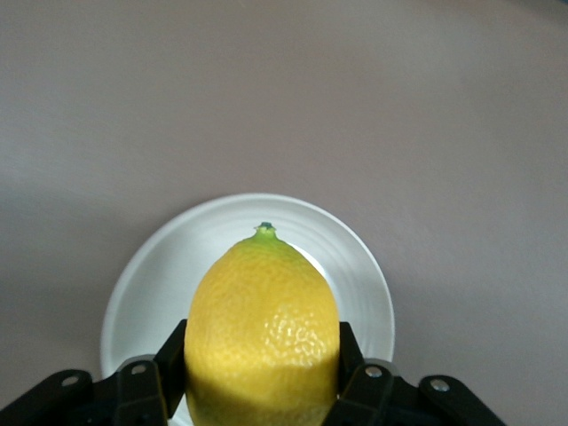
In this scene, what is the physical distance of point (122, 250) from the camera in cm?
23.5

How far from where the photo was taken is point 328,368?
0.124 metres

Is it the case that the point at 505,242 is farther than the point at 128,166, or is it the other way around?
the point at 505,242

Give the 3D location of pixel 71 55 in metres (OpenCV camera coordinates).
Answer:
(-0.146, -0.110, 0.231)

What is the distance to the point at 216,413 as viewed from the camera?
116 mm

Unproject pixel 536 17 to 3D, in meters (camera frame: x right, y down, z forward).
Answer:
(0.234, -0.187, 0.321)

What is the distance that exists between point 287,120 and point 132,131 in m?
0.112

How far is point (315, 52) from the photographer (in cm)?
27.1

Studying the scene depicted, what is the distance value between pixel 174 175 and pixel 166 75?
72 millimetres

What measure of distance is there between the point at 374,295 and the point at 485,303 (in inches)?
4.77

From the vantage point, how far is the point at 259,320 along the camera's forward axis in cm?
11.9

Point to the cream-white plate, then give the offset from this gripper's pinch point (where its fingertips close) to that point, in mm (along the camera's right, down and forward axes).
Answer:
(152, 275), offset (-77, -24, 59)

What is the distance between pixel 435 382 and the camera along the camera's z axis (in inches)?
4.17

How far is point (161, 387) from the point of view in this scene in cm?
10.4

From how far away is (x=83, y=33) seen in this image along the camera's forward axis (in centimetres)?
23.3

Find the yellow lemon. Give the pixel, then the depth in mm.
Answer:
(261, 319), 119 mm

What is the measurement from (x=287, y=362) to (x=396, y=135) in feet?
0.737

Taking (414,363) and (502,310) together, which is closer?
(414,363)

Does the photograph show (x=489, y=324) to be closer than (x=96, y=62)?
No
